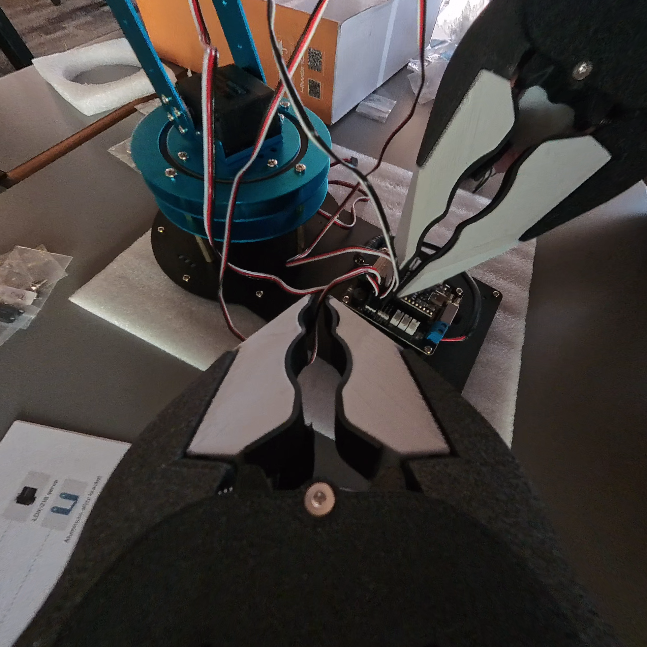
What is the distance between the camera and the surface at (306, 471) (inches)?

6.3 in

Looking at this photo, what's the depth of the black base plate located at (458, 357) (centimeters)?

18.9 cm

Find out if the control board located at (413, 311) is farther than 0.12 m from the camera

Yes

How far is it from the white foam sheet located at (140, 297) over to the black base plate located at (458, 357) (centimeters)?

23.4 cm

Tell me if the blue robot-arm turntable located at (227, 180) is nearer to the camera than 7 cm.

No

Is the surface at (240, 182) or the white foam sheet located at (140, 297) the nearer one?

The surface at (240, 182)

